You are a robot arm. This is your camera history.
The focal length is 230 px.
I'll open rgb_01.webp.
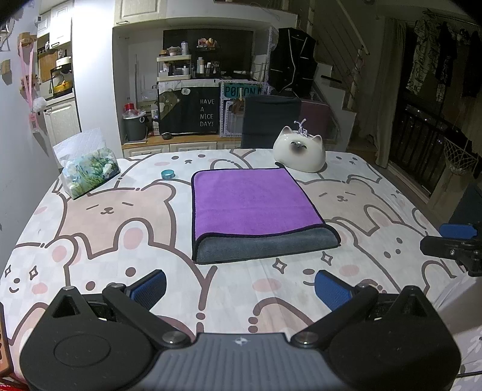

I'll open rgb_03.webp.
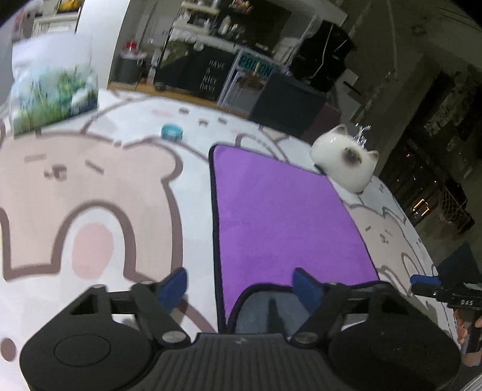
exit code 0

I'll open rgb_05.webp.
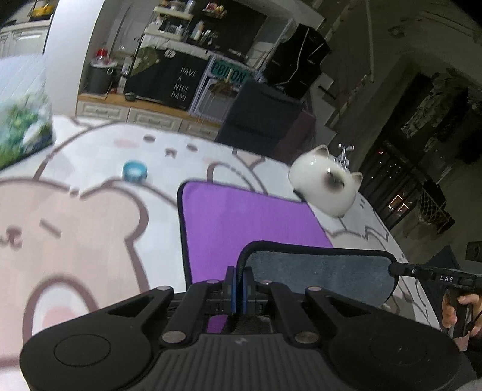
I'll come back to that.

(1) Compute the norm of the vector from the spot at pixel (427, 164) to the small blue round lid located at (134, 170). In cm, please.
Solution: about 301.2 centimetres
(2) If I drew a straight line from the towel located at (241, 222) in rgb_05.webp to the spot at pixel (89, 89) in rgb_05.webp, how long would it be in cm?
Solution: about 196.0 centimetres
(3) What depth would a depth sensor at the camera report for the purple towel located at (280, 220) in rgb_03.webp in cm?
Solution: about 31.4 centimetres
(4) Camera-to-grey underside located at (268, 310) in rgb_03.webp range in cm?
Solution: about 19.4 centimetres
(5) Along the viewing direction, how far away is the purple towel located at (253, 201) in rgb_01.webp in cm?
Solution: about 53.2 centimetres
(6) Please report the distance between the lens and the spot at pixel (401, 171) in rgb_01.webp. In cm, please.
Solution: about 242.0 centimetres
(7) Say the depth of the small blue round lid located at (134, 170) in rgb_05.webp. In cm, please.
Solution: about 29.8 centimetres
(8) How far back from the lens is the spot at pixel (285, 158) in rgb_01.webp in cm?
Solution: about 68.3 centimetres
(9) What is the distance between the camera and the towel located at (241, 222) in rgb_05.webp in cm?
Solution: about 33.4 centimetres
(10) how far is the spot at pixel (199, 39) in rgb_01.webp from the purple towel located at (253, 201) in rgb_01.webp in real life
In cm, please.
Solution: about 221.6 centimetres
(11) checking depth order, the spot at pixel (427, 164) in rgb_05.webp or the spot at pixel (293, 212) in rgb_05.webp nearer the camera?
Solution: the spot at pixel (293, 212) in rgb_05.webp
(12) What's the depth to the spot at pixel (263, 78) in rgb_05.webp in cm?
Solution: about 160.7 centimetres
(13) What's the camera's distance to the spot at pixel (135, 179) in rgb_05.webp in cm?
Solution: about 29.6 centimetres
